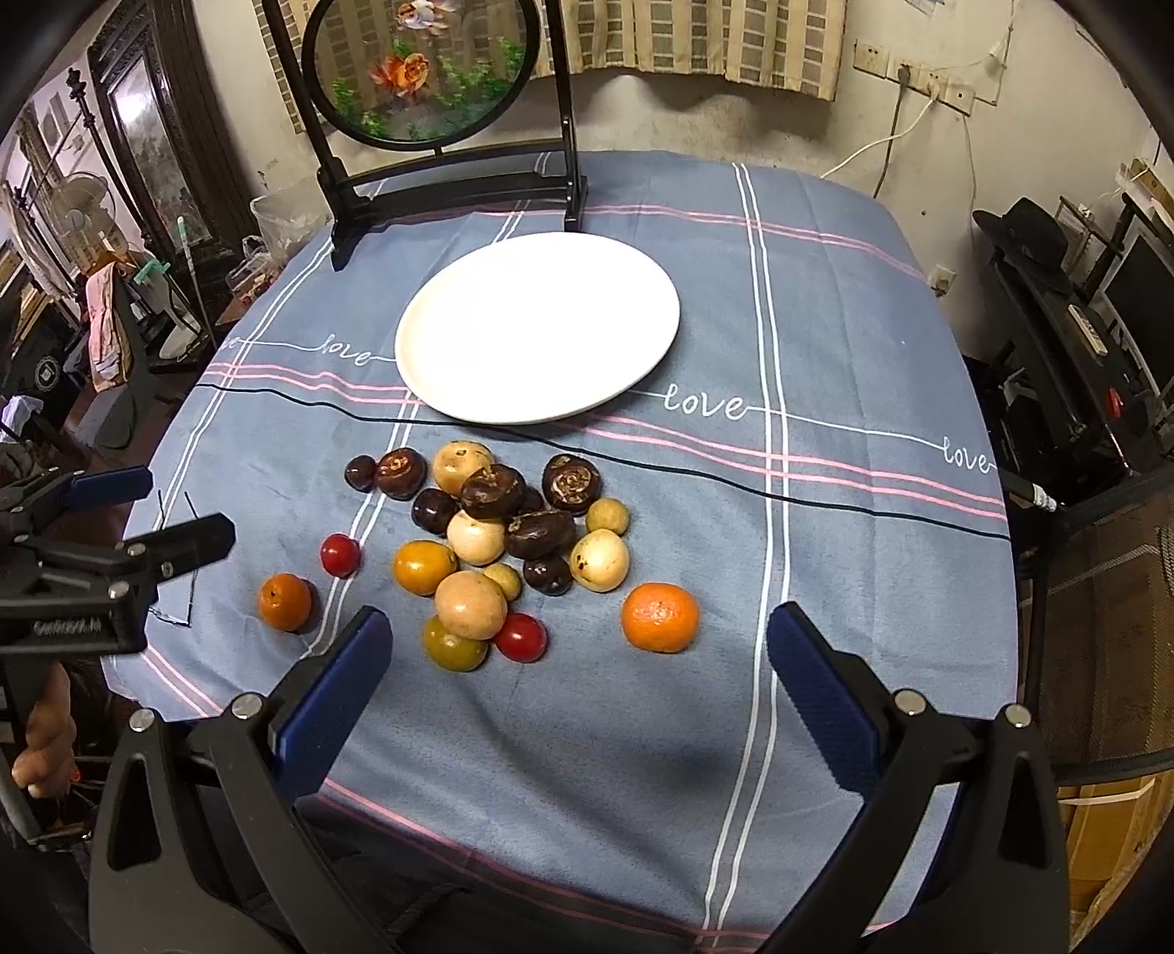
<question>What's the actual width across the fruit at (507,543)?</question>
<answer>2.9 cm</answer>
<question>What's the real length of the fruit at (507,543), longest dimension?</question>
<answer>4.4 cm</answer>
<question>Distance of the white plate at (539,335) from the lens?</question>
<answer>40.1 cm</answer>
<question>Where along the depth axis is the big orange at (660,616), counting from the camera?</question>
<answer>24.1 cm</answer>
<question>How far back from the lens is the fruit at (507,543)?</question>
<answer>27.4 cm</answer>
